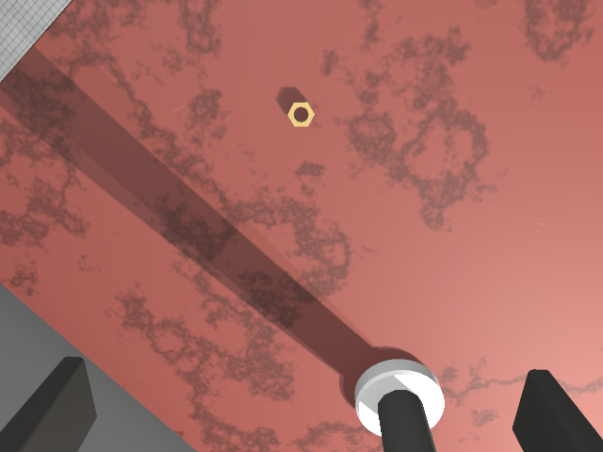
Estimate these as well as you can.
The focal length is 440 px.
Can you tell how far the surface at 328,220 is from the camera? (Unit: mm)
about 405 mm
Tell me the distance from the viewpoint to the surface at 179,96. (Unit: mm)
about 371 mm
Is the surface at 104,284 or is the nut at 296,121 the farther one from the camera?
the surface at 104,284
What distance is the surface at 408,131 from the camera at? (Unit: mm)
about 373 mm
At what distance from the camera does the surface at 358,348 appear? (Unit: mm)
about 453 mm
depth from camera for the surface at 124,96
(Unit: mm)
about 373 mm
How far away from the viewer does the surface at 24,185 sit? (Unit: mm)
about 406 mm
